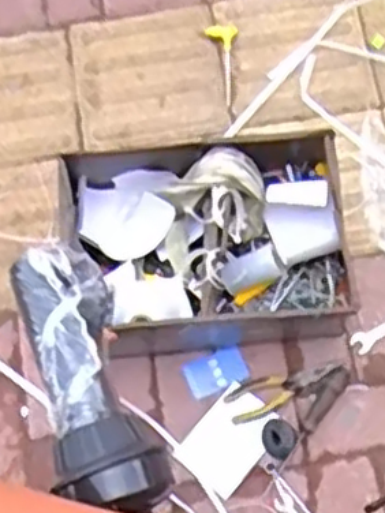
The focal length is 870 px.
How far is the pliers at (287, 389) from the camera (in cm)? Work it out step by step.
Edges: (226, 402), (344, 366)
True size across the view ≈ 18.6 cm
Apparent size = √((344 − 226)² + (402 − 366)²) = 123 px
Depth = focal length × true size / apparent size = 870 × 18.6 / 123 = 131.6 cm
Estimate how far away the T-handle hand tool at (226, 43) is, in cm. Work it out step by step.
Edges: (205, 27), (232, 113)
True size across the view ≈ 15.3 cm
Apparent size = √((232 − 205)² + (113 − 27)²) = 90 px
Depth = focal length × true size / apparent size = 870 × 15.3 / 90 = 147.9 cm
